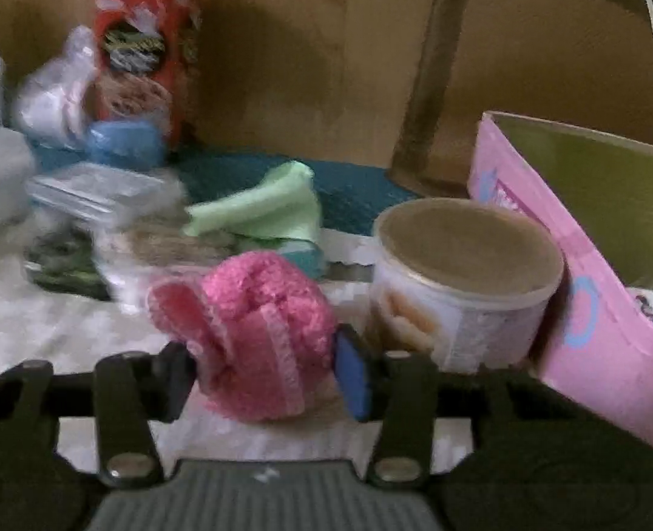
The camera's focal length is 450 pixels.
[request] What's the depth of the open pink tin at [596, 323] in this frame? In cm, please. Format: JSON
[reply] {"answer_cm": 15}
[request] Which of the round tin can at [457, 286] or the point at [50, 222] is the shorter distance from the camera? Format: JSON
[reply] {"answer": "round tin can at [457, 286]"}
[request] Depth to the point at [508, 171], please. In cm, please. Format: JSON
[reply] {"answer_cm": 27}
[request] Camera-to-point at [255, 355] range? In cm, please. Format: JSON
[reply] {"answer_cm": 13}
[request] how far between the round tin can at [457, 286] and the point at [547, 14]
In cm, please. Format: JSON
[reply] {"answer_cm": 38}
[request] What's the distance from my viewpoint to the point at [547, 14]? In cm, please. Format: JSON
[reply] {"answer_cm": 37}
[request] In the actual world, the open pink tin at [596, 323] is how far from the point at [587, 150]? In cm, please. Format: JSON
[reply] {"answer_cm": 29}
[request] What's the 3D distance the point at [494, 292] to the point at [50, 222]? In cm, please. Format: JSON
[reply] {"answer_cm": 24}
